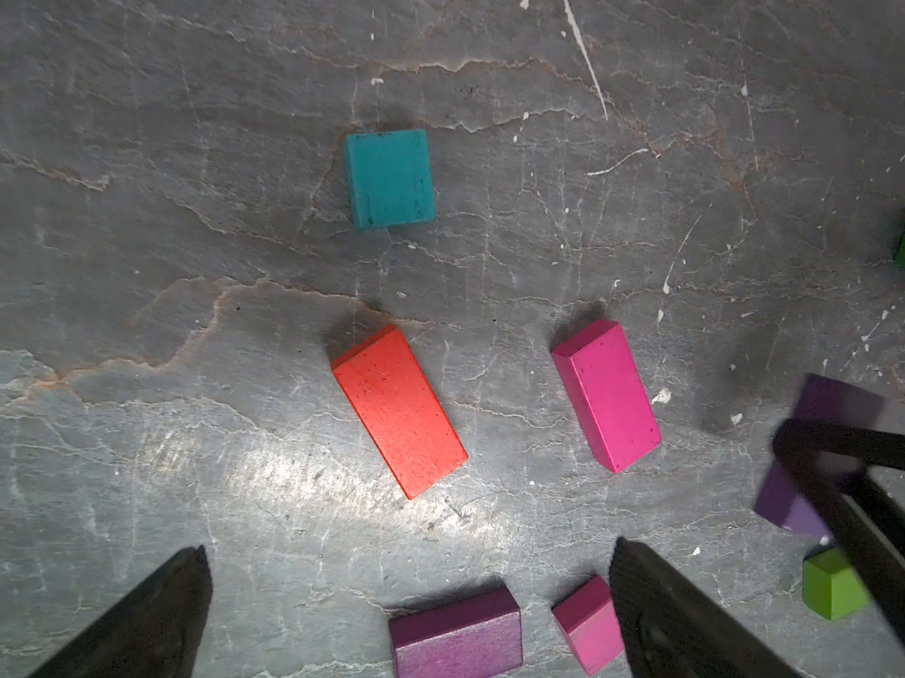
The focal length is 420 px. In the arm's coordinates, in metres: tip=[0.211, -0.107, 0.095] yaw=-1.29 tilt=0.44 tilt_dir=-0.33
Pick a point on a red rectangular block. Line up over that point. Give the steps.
Red rectangular block: pixel (397, 411)
Spot straight below the gripper: (358, 442)
Error right in the picture ≈ 0.013 m
Error up in the picture ≈ 0.016 m
Picture right, in the arm's axes = (cos(yaw), sin(yaw)) = (cos(-1.29), sin(-1.29)) = (0.277, -0.961)
Picture up, in the arm's axes = (-sin(yaw), cos(yaw)) = (0.961, 0.277)
Move = error right × picture right + error up × picture up = 0.013 × (0.277, -0.961) + 0.016 × (0.961, 0.277) = (0.019, -0.008) m
Target = tip + move = (0.211, -0.107) + (0.019, -0.008) = (0.230, -0.115) m
Length of the move = √(0.019² + (-0.008)²) = 0.021 m
Lined up to begin with (within 0.02 m)? 0.021 ≥ 0.02, so no
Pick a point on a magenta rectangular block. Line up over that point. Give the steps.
Magenta rectangular block: pixel (606, 398)
Spot straight below the gripper: (358, 442)
Error right in the picture ≈ 0.107 m
Error up in the picture ≈ 0.014 m
Picture right, in the arm's axes = (cos(yaw), sin(yaw)) = (cos(-1.29), sin(-1.29)) = (0.277, -0.961)
Picture up, in the arm's axes = (-sin(yaw), cos(yaw)) = (0.961, 0.277)
Move = error right × picture right + error up × picture up = 0.107 × (0.277, -0.961) + 0.014 × (0.961, 0.277) = (0.043, -0.099) m
Target = tip + move = (0.211, -0.107) + (0.043, -0.099) = (0.254, -0.206) m
Length of the move = √(0.043² + (-0.099)²) = 0.108 m
Lined up to begin with (within 0.02 m)? 0.108 ≥ 0.02, so no
